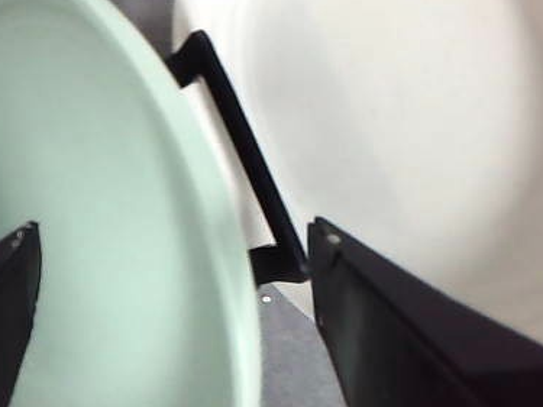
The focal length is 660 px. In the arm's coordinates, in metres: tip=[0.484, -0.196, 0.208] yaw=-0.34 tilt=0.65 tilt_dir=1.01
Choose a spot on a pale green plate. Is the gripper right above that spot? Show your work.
Pale green plate: at (22, 102)
Where the gripper would land: (140, 259)
Error right in the image ≈ -0.039 m
Error up in the image ≈ 0.053 m
Image right, in the arm's axes = (cos(yaw), sin(yaw)) = (cos(-0.34), sin(-0.34)) = (0.943, -0.333)
Image up, in the arm's axes = (-sin(yaw), cos(yaw)) = (0.333, 0.943)
Move = error right * image right + error up * image up = -0.039 * (0.943, -0.333) + 0.053 * (0.333, 0.943) = (-0.019, 0.063) m
Goal = tip + move = (0.484, -0.196) + (-0.019, 0.063) = (0.465, -0.133) m
Length of the move = sqrt((-0.019)^2 + 0.063^2) = 0.066 m
Lined up (within 0.02 m)? 0.066 >= 0.02, so no
